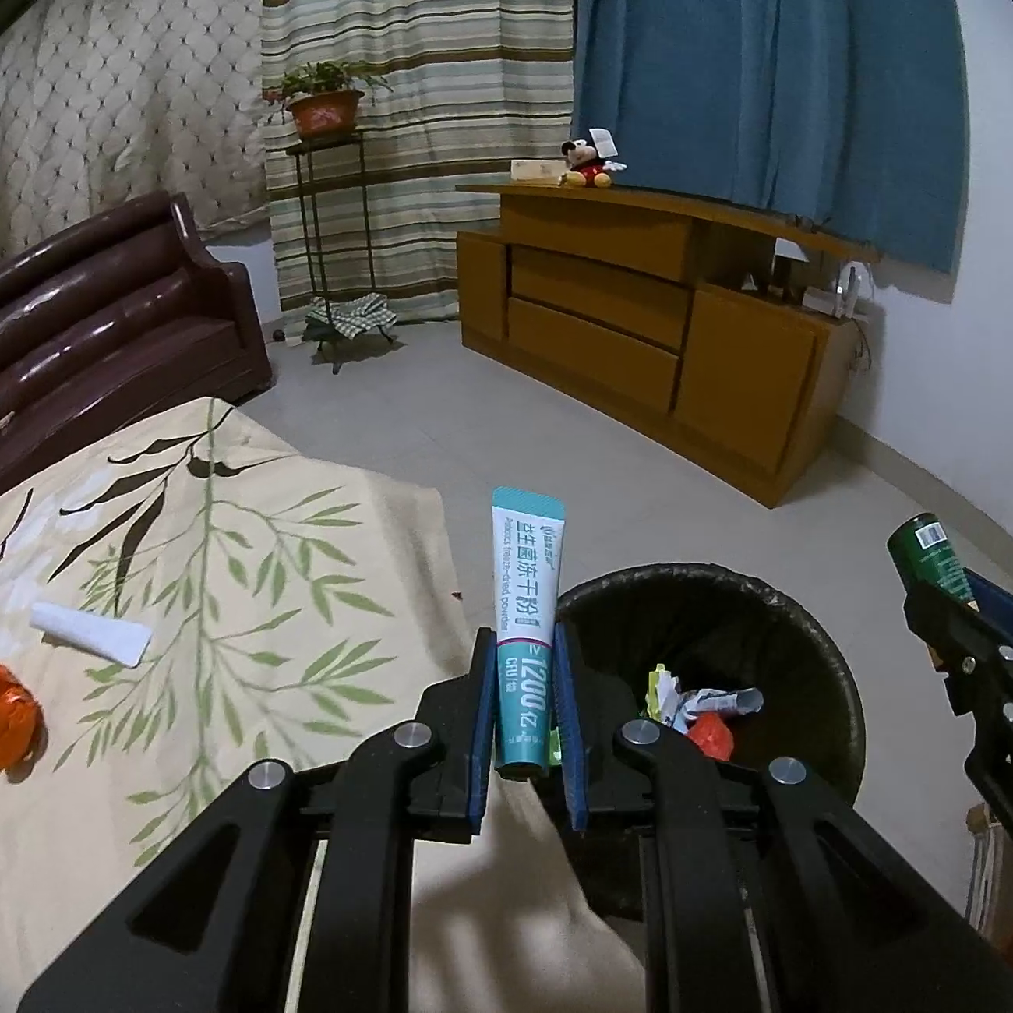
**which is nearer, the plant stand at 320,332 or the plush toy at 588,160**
The plush toy.

